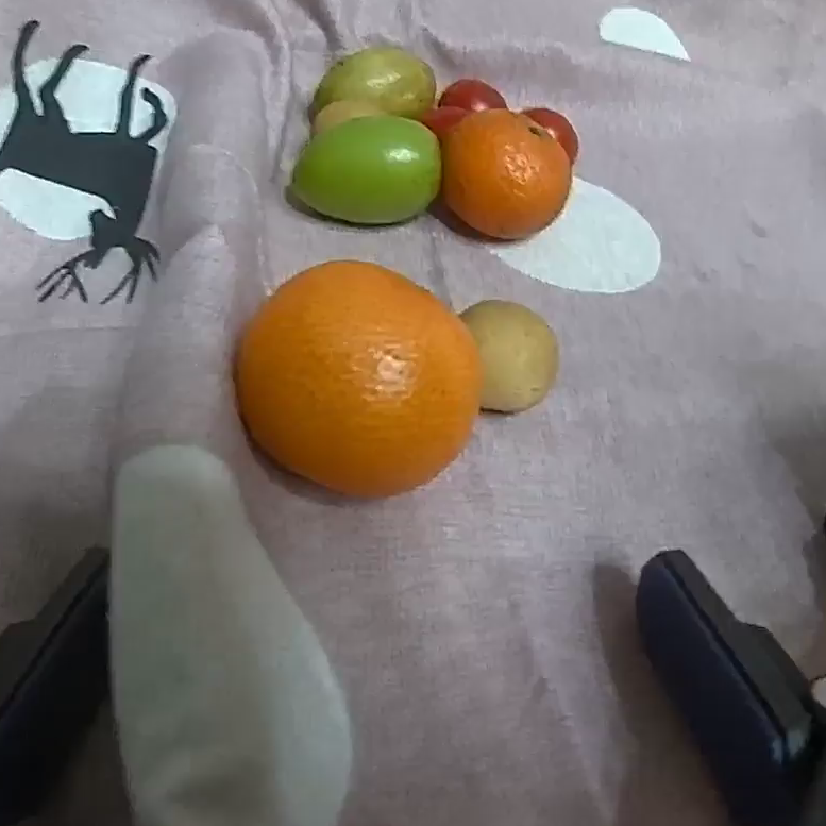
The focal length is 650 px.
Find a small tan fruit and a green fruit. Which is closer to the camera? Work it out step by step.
Small tan fruit: pixel (509, 356), depth ≈ 13.6 cm
Green fruit: pixel (369, 170), depth ≈ 17.9 cm
Compare the depths: 13.6 < 17.9
Closer to the camera: small tan fruit
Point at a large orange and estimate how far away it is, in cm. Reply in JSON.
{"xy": [358, 381], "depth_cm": 10.3}
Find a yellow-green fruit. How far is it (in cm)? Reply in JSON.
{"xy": [376, 80], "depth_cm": 21.5}
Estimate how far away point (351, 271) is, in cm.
11.3
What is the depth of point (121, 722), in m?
0.066
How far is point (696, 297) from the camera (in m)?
0.190
